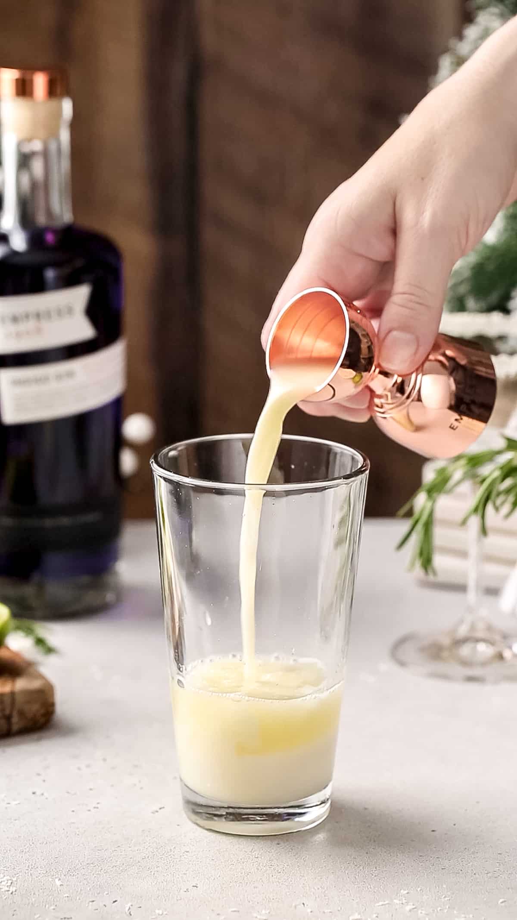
At what distance from the camera does the clear glass near x=292, y=626 appear? Use a full sentence.
The camera is separated from the clear glass near x=292, y=626 by 27.7 in.

The glass rim near x=262, y=487 is how far from the clear glass near x=292, y=626? Use a full sentence.
The distance separating the clear glass near x=292, y=626 and the glass rim near x=262, y=487 is roughly 2.4 in.

Between the copper jigger near x=397, y=400 and point x=377, y=400, how far is it? Use a full sentence.
The real-world distance between point x=377, y=400 and the copper jigger near x=397, y=400 is approximately 0.4 in.

How far is the glass stem from where the picture was taken? Use a full sentence.
The camera is separated from the glass stem by 36.6 in.

What's the range from the camera to the glass rim? Use a full sentence.
The distance from the camera to the glass rim is 26.7 in.

